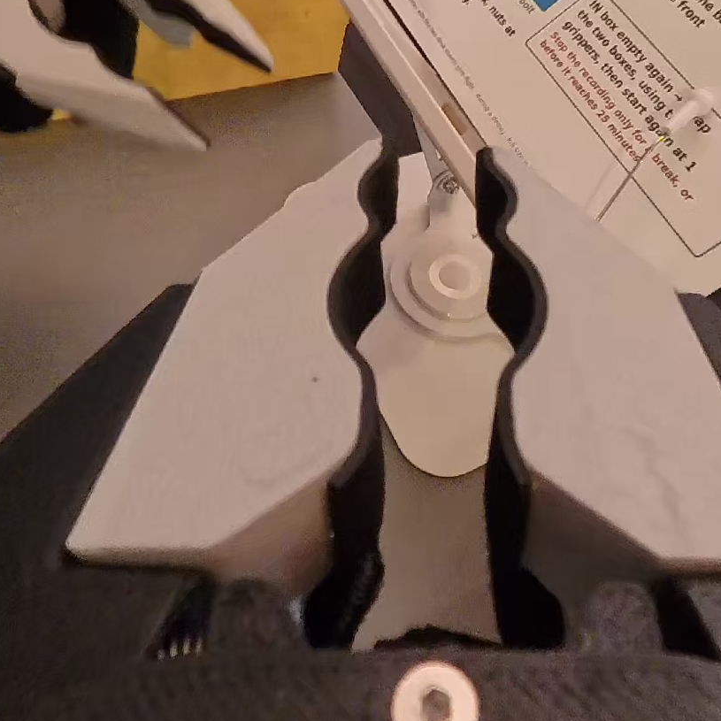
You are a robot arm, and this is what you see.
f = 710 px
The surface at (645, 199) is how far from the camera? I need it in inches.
10.2
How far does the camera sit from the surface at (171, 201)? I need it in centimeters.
48.5
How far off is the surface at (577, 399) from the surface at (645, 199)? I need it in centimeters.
21.1
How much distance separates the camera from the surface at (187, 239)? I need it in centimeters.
47.3
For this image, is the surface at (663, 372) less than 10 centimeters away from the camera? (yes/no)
Yes.
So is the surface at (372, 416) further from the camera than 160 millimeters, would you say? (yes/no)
No.
